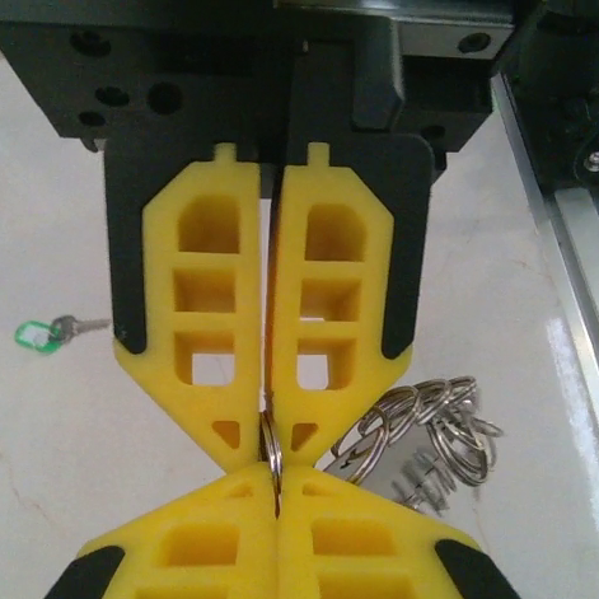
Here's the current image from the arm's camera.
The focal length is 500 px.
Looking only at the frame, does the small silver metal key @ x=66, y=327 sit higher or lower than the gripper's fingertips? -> higher
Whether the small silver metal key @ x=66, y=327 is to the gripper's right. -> no
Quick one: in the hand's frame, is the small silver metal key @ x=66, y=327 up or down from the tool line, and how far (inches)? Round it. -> down 5
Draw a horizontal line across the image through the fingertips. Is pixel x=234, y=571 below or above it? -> below
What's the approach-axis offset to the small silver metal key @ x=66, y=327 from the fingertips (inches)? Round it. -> 11
